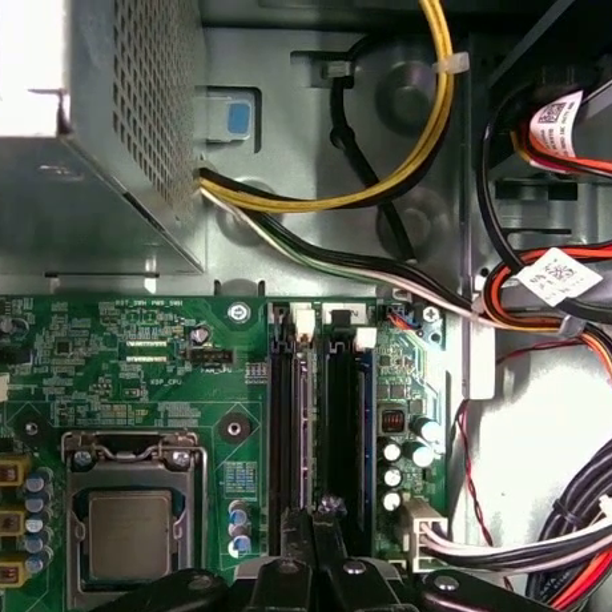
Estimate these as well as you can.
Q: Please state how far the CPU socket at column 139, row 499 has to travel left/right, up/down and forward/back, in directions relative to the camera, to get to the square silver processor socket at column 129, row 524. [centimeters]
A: 0.3 cm to the left, 0.9 cm down and 0.1 cm back
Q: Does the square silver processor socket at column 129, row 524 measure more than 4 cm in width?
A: no
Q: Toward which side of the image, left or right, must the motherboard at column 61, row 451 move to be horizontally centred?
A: right
